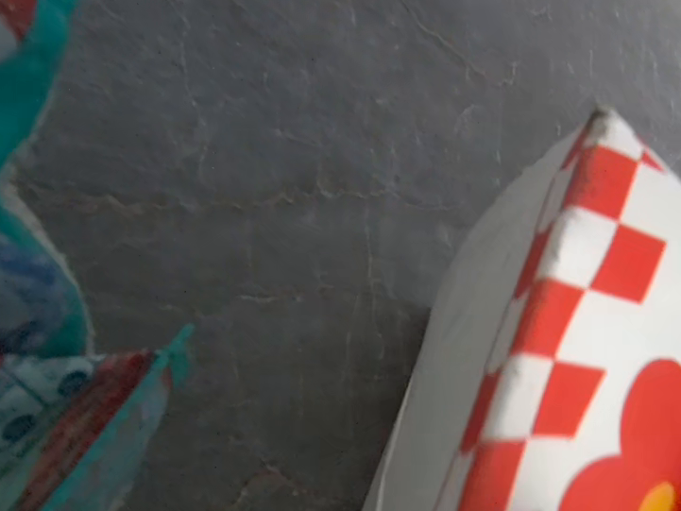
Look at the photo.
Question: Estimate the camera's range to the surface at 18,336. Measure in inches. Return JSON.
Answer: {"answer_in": 3.7}

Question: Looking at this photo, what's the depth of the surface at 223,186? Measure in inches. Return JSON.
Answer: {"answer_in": 6.1}

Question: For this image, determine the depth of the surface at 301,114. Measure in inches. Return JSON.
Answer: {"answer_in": 6.7}

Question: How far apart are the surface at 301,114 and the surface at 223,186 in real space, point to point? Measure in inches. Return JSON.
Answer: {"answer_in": 1.1}

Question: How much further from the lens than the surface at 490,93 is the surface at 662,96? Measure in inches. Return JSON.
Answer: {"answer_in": 3.6}

